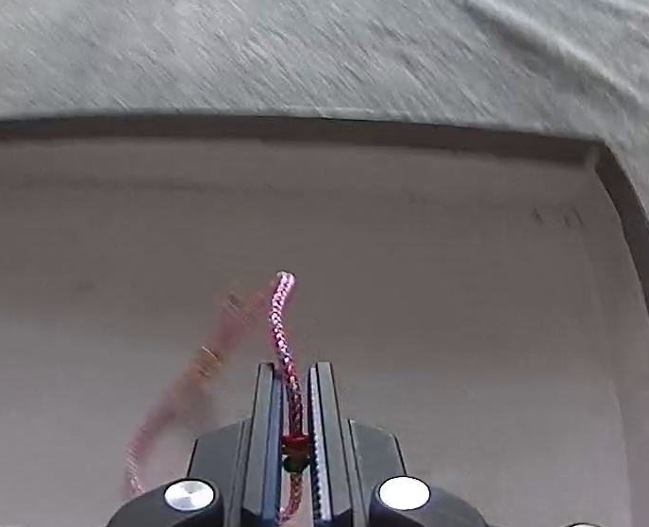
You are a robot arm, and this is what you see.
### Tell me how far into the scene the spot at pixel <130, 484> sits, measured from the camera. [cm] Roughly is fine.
15 centimeters

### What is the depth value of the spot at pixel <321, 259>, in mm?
209 millimeters

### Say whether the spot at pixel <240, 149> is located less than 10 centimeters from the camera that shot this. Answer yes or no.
no

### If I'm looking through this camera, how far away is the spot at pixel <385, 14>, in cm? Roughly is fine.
34 centimeters

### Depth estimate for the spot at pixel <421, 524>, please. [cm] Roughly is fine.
7 centimeters

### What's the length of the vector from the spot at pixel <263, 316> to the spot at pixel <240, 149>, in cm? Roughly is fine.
7 centimeters

